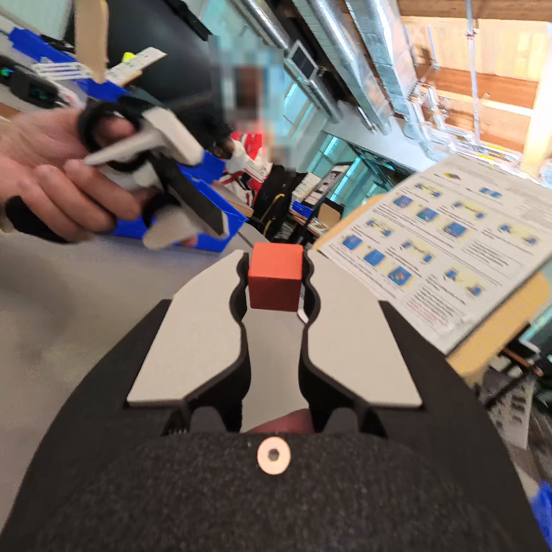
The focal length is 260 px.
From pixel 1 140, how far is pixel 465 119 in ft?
19.19

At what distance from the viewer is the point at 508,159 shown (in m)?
4.06

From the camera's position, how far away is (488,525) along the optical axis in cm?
4.2

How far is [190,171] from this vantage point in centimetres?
96.0

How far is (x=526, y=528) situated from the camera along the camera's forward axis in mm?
45

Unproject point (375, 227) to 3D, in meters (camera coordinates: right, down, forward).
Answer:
(0.201, -0.100, 0.530)

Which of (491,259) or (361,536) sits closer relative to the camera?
(361,536)

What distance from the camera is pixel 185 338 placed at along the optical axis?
0.257 ft

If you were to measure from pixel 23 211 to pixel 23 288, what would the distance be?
0.11m

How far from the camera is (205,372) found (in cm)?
6.9

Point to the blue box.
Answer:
[216,166]

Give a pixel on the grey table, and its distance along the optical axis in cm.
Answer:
(47, 316), 24.8 cm

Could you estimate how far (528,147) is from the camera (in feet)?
10.92

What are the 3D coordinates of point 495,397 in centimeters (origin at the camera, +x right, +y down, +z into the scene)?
(116.5, 64.2, 140.4)

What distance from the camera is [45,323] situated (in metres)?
0.24

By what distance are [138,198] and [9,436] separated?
0.18m

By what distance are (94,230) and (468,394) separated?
0.794 ft

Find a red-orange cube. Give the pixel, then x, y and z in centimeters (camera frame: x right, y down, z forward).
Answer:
(275, 278), at (0.0, 0.1, 12.1)

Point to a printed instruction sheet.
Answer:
(456, 248)

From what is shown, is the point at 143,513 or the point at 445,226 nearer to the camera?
the point at 143,513

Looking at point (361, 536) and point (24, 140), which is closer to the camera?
point (361, 536)
